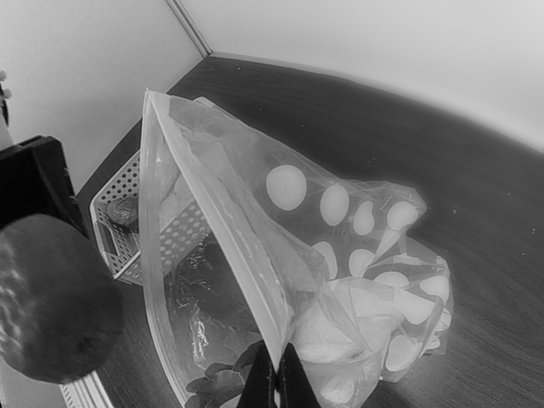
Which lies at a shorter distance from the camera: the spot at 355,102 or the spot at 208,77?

The spot at 355,102.

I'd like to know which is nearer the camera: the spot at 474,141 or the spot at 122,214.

The spot at 474,141.

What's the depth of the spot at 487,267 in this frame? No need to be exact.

About 26cm.

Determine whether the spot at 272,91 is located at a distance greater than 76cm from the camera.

No.

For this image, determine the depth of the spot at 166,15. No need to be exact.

About 69cm.

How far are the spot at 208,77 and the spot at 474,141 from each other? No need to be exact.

About 64cm.

